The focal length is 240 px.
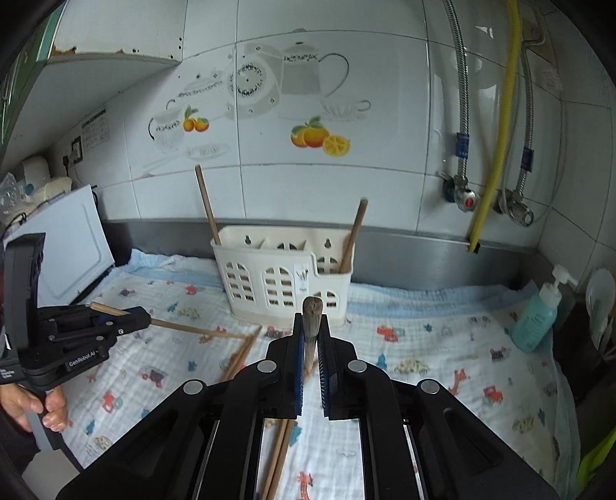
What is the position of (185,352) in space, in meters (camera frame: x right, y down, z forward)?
(-0.187, 0.140, 0.311)

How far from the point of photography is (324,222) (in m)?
0.43

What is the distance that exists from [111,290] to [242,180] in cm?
41.6

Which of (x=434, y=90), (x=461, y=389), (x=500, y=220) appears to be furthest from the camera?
(x=500, y=220)

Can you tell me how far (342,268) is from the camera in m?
0.32

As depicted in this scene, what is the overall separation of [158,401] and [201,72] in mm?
554

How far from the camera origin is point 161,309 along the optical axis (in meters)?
0.39

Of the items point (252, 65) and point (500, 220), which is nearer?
point (252, 65)

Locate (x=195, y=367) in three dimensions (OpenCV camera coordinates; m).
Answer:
(-0.161, 0.154, 0.291)

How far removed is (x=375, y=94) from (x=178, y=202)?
454mm

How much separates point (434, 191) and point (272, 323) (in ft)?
1.17

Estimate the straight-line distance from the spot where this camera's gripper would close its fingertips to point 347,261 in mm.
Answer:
200

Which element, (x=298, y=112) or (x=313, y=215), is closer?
(x=298, y=112)

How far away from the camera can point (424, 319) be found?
367 millimetres

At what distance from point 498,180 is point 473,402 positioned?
0.36 m

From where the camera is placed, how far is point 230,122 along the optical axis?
0.36 metres

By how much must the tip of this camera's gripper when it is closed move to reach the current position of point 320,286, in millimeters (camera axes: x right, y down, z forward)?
(17, -3, 186)

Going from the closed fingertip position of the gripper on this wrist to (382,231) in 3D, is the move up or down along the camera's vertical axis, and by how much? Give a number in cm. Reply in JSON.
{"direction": "up", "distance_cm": 9.0}

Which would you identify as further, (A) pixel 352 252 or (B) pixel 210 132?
(B) pixel 210 132

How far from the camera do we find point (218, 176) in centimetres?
42.1

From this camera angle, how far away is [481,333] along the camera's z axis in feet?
1.04

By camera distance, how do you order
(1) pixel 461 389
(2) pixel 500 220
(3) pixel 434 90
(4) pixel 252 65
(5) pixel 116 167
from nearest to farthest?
(1) pixel 461 389 < (3) pixel 434 90 < (4) pixel 252 65 < (2) pixel 500 220 < (5) pixel 116 167

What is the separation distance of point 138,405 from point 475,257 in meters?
0.62

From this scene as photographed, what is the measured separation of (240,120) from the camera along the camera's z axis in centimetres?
35.6

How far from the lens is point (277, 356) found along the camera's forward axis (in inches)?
3.25

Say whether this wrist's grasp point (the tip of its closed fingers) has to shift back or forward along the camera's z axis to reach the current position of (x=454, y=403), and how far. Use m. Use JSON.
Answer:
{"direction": "back", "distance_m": 0.080}

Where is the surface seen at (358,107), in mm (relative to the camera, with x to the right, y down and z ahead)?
(81, -246, 315)
